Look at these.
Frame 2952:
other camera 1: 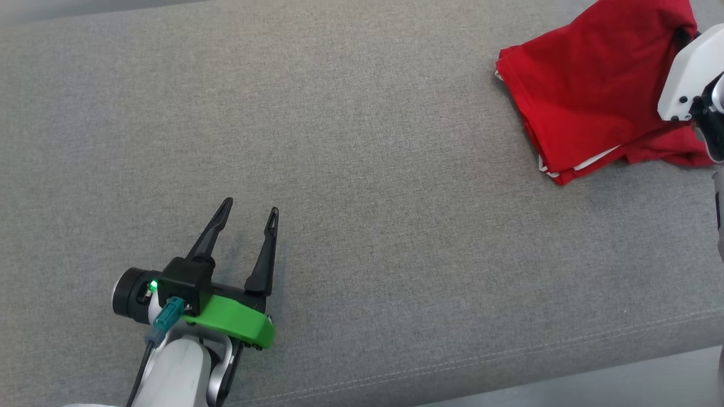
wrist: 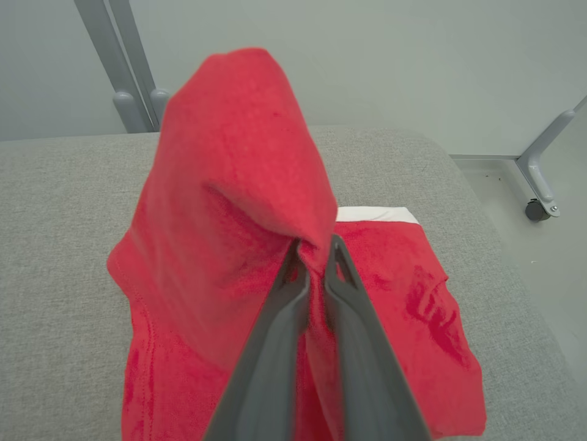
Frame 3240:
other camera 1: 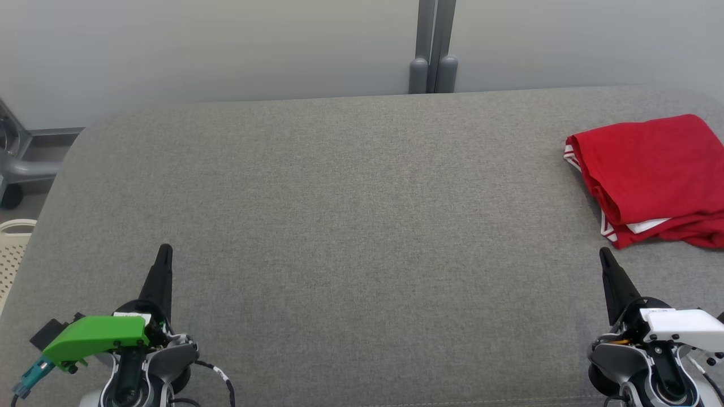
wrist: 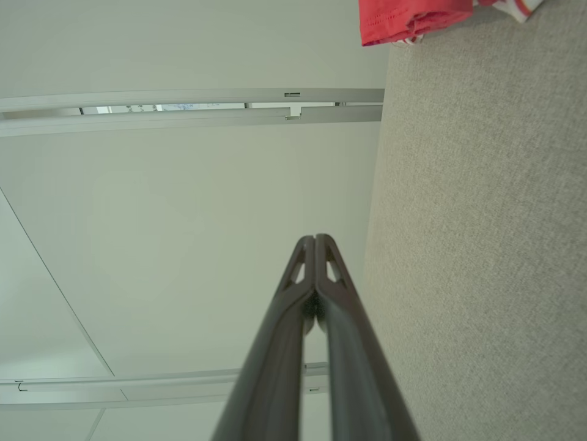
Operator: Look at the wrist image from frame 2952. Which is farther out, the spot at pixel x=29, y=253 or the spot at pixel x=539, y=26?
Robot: the spot at pixel x=539, y=26
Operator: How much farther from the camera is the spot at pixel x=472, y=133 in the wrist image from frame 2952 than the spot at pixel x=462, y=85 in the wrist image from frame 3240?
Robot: 57.6 cm
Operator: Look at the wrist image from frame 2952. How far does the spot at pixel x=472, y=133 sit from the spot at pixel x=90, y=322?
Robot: 89.3 cm
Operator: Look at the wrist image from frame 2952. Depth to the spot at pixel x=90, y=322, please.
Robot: 23.3 cm
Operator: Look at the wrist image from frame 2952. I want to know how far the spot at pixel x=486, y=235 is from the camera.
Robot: 31.1 cm
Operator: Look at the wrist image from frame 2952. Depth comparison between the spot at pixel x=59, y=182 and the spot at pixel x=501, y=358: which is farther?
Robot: the spot at pixel x=59, y=182
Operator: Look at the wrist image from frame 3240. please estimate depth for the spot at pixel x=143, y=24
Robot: 61.3 cm
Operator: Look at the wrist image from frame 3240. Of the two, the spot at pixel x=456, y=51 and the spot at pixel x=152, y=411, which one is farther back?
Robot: the spot at pixel x=152, y=411
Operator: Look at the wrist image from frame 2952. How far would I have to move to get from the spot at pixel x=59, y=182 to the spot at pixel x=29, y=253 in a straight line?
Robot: 8.3 cm
